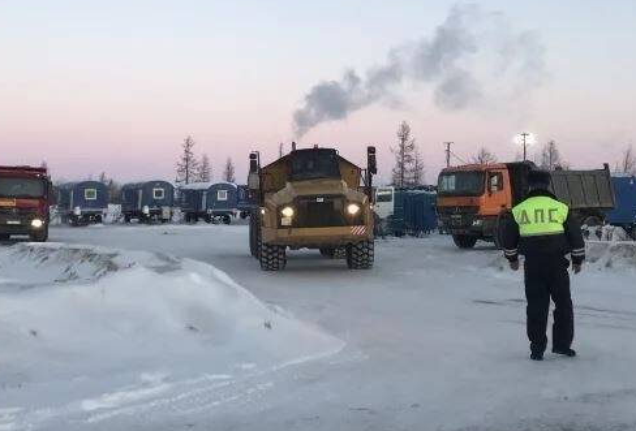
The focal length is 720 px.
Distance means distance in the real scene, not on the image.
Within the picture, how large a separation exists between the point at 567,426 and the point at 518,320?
528 centimetres

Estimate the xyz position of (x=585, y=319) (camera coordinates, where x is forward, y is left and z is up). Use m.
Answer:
(10.33, -3.71, -1.44)

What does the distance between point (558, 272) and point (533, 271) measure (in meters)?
0.23

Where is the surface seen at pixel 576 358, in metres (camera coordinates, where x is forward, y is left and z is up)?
(7.21, -2.50, -1.38)

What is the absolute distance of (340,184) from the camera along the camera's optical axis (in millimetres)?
16119

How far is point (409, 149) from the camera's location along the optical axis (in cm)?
7781

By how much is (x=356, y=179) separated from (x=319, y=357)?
435 inches

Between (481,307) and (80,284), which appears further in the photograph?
(481,307)

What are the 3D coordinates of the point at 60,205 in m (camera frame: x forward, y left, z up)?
(55.29, 20.05, 0.80)

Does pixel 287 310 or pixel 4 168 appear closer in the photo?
pixel 287 310

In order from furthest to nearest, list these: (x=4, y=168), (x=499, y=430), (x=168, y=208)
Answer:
(x=168, y=208) → (x=4, y=168) → (x=499, y=430)

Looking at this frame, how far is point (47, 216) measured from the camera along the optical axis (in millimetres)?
25577

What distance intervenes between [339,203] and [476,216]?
9133 mm

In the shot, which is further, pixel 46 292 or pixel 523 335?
pixel 523 335

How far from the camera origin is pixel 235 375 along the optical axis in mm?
6012

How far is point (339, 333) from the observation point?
8.51m

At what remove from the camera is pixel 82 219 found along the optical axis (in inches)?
2111

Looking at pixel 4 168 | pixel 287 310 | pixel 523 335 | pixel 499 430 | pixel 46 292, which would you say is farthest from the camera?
pixel 4 168

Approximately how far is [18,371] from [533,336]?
4.60 metres

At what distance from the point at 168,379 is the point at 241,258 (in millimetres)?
15473

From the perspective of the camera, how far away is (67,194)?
178 feet

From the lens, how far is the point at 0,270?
15.4 meters

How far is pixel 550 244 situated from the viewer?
7.23m
